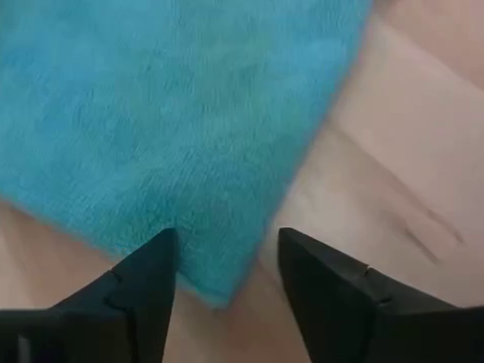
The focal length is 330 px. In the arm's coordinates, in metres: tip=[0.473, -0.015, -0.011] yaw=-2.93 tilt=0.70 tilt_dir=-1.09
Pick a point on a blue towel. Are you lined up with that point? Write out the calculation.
Blue towel: at (127, 111)
Going straight down, the gripper lands at: (228, 238)
Error right in the image ~ -0.038 m
Error up in the image ~ 0.050 m
Image right, in the arm's axes = (cos(yaw), sin(yaw)) = (cos(-2.93), sin(-2.93)) = (-0.978, -0.210)
Image up, in the arm's axes = (-sin(yaw), cos(yaw)) = (0.210, -0.978)
Move = error right * image right + error up * image up = -0.038 * (-0.978, -0.210) + 0.050 * (0.210, -0.978) = (0.048, -0.041) m
Goal = tip + move = (0.473, -0.015) + (0.048, -0.041) = (0.521, -0.056) m
Distance to move = sqrt(0.048**2 + (-0.041)**2) = 0.063 m
Lined up (within 0.02 m)? 0.063 >= 0.02, so no
